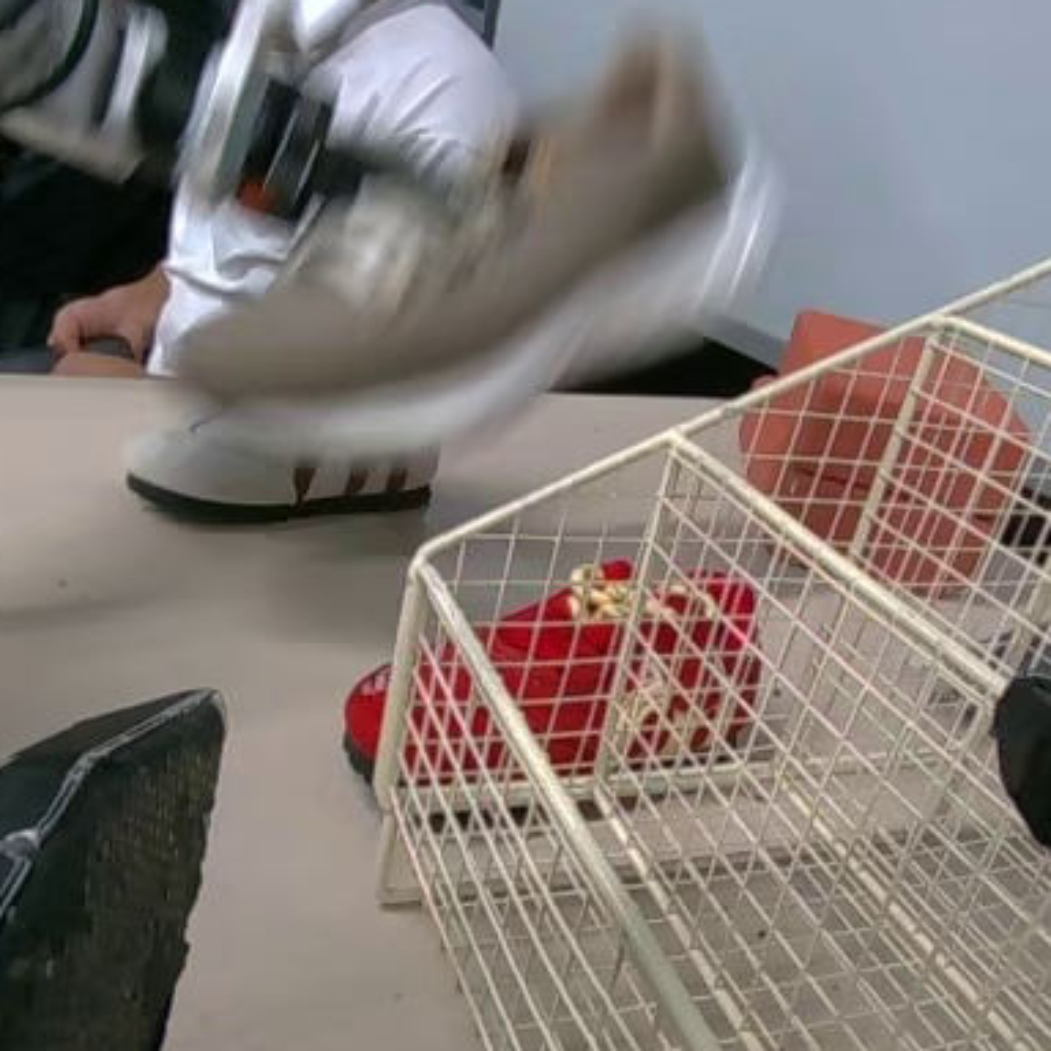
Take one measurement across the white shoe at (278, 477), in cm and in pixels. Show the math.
Physical size: about 14.8 cm
Opposite edges: (127, 452), (426, 502)
Size in pixels = sqrt((426 - 127)^2 + (502 - 452)^2) = 303 px
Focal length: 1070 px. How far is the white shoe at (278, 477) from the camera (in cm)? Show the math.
Distance from the camera = focal length * physical size / size in pixels = 1070 * 14.8 / 303 = 52.3 cm
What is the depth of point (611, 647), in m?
0.336
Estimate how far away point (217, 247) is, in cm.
89.6
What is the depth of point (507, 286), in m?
0.336
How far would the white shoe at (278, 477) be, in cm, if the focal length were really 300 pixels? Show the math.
Distance from the camera = focal length * physical size / size in pixels = 300 * 14.8 / 303 = 14.7 cm
